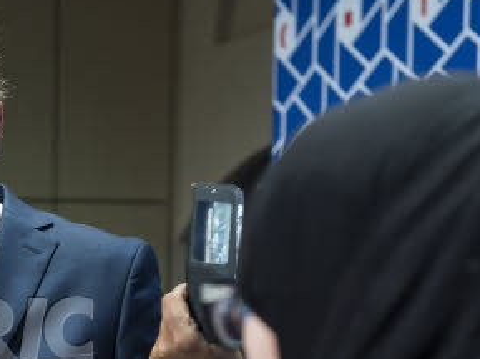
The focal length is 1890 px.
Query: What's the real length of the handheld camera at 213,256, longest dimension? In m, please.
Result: 0.13 m
